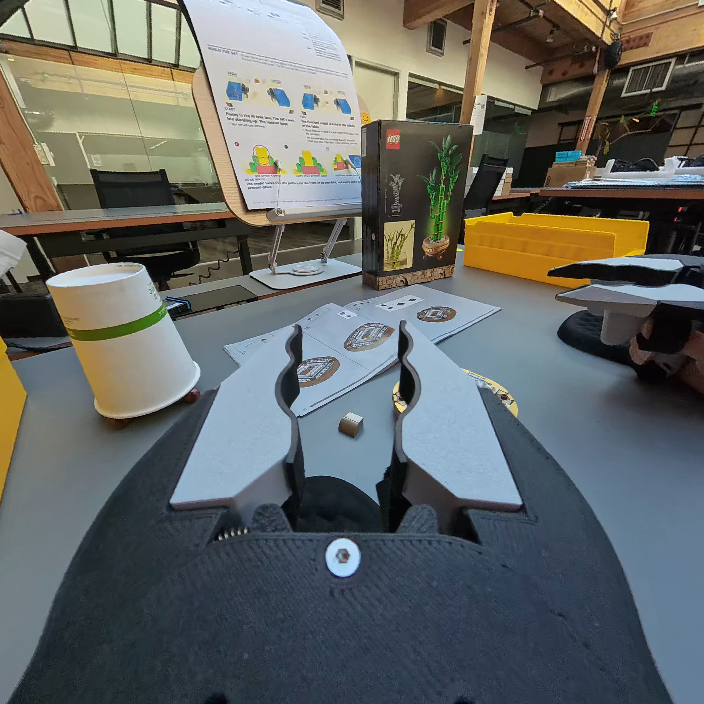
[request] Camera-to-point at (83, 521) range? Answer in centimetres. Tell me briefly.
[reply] 18.9 centimeters or so.
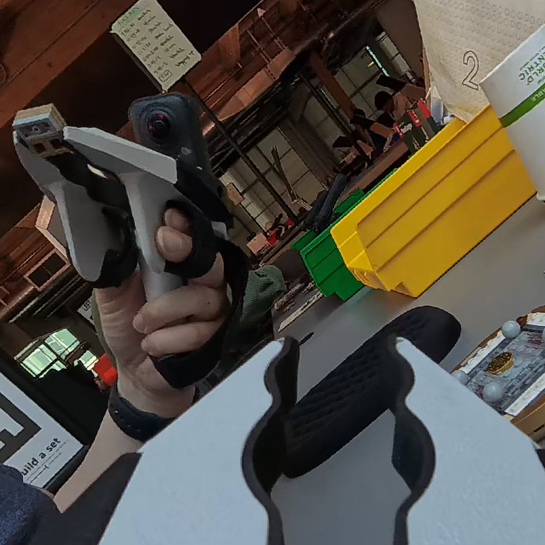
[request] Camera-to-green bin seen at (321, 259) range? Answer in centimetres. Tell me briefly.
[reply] 89.7 centimeters or so.
